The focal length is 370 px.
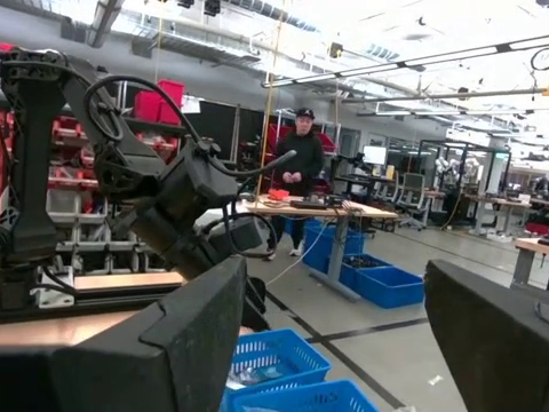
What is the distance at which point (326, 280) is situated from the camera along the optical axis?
319.7cm

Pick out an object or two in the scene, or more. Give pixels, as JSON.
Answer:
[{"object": "person", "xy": [300, 155]}]

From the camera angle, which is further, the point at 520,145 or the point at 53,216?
the point at 520,145

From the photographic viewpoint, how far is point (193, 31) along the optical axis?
15.220 ft

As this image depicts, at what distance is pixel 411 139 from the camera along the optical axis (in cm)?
535.7

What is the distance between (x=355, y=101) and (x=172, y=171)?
17.239 feet

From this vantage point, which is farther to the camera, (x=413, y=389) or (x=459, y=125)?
(x=459, y=125)

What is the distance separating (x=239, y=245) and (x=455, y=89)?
5486mm

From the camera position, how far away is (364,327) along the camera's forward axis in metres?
2.52

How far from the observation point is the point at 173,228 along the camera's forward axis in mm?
428

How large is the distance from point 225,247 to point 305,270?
10.356 ft

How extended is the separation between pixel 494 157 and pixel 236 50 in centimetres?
379.3

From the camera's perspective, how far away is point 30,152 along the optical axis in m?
0.55

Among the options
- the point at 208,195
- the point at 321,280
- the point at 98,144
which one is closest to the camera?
the point at 208,195

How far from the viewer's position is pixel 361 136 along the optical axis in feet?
17.64

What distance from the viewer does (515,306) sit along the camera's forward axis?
0.228 ft

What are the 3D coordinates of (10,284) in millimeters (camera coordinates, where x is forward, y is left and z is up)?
(600, 413, -123)

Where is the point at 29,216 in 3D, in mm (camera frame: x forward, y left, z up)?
(576, 369, -16)
